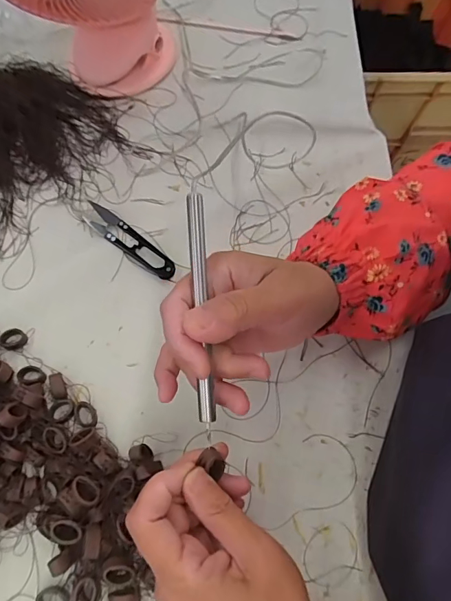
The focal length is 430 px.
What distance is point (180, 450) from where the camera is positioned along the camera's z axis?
1.034ft

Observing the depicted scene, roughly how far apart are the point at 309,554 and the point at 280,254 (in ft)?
0.799

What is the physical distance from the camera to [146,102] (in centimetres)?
44.3

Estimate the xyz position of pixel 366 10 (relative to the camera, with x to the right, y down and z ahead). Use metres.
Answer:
(0.435, -0.906, 1.516)

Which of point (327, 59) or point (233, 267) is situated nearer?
point (233, 267)

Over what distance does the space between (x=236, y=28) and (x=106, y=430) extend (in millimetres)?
443

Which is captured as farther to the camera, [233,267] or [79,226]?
[79,226]

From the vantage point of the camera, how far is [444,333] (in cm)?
28.1

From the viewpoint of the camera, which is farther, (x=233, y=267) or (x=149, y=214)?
(x=149, y=214)

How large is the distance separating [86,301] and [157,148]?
16.9 cm

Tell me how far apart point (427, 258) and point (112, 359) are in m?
0.244

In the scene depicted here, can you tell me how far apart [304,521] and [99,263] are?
0.266 meters

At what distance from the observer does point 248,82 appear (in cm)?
47.2

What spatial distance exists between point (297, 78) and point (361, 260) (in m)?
0.268

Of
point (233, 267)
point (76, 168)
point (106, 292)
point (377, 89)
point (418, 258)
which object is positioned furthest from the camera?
point (377, 89)

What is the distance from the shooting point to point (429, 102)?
0.996 metres

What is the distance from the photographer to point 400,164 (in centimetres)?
115.1

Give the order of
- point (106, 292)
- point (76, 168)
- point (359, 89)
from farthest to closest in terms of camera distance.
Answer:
1. point (359, 89)
2. point (76, 168)
3. point (106, 292)

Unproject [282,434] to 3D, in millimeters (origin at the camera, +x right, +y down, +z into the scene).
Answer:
(42, 107, 330)

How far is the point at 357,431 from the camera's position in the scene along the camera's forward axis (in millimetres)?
335

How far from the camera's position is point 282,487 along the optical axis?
31.4 centimetres

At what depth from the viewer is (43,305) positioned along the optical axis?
0.358m

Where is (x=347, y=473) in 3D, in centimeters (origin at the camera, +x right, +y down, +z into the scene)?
(9.0, 13.3, 32.1)
